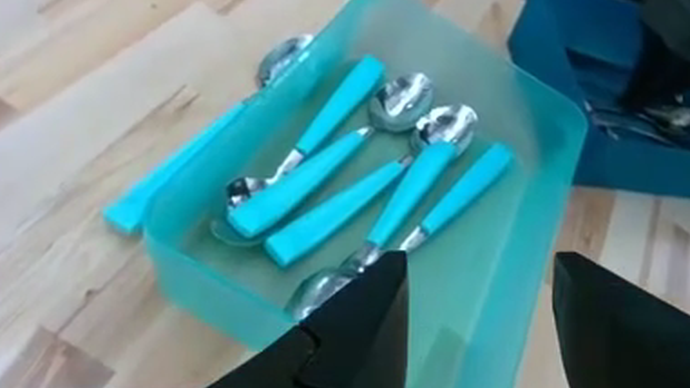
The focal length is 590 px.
- What is the remaining forward travel for the fingers to reach the teal tray at pixel (480, 267)?
- 24.9 centimetres
